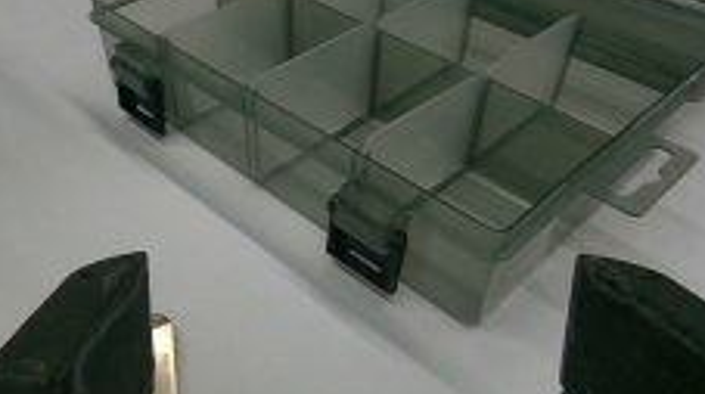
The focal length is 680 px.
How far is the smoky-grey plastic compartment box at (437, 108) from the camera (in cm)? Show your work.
Actual size ≈ 21.6 cm
Opposite edges: (95, 4), (674, 180)
Size in pixels = √((674 − 95)² + (180 − 4)²) = 605 px
Distance = focal length × actual size ÷ size in pixels = 680 × 21.6 ÷ 605 = 24.3 cm
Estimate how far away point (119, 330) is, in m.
0.082
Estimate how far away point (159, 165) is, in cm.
25.8
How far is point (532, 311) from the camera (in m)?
0.209
